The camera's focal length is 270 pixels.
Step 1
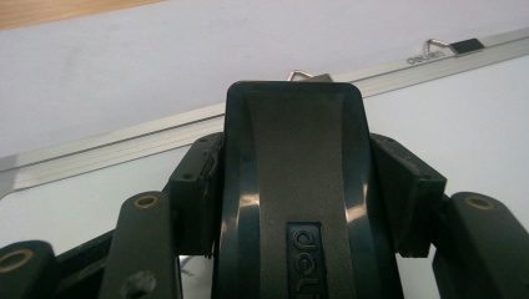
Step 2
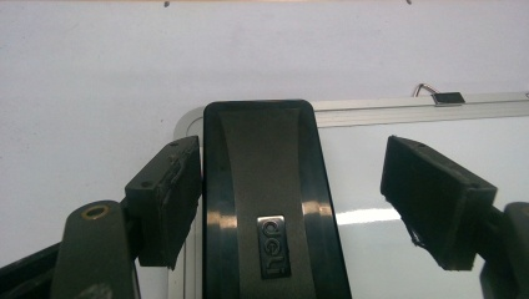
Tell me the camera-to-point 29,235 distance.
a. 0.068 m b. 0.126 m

b

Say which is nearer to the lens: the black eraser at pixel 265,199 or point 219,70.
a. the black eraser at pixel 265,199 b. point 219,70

a

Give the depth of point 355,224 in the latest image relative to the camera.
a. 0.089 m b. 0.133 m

b

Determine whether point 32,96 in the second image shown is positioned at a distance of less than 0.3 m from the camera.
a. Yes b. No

a

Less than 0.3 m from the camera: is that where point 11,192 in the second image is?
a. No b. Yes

b

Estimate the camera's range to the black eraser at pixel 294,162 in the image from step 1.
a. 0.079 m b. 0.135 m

a

